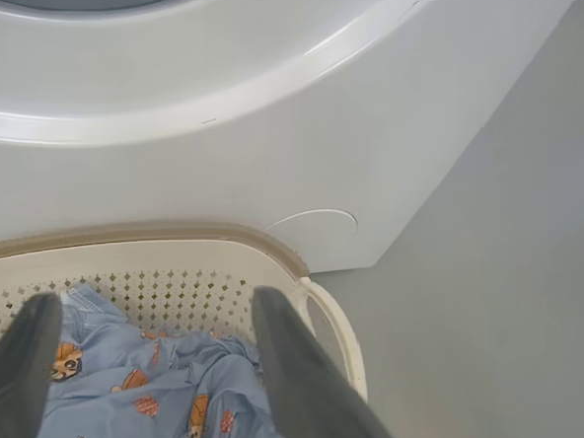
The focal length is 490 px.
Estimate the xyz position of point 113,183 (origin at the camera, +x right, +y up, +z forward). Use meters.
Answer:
(-0.120, 0.024, 0.316)

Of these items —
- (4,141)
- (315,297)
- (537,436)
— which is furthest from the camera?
(537,436)

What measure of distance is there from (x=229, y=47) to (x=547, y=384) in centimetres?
45.7

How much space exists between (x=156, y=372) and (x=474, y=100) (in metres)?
0.298

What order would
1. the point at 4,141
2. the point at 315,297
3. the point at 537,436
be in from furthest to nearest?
1. the point at 537,436
2. the point at 315,297
3. the point at 4,141

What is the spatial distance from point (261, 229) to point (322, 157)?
88mm

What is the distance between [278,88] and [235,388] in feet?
0.716

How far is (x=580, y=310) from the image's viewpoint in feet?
2.022

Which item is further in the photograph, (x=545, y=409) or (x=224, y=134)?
(x=545, y=409)

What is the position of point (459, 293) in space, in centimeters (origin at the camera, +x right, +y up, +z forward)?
(17.2, -8.0, 58.2)

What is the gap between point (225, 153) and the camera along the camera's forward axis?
0.332m

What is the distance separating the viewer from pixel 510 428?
19.53 inches

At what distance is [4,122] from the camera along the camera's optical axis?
25.6cm

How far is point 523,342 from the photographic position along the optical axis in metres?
0.563

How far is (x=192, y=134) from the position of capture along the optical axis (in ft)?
1.009

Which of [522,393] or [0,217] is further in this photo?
[522,393]

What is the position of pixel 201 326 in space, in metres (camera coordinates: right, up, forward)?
(-0.083, -0.099, 0.442)

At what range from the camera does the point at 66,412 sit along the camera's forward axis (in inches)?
12.29

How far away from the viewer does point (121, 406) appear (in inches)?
12.72

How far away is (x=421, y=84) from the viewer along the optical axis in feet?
1.114

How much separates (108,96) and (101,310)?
0.175 m

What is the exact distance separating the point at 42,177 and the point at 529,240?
57.9 centimetres
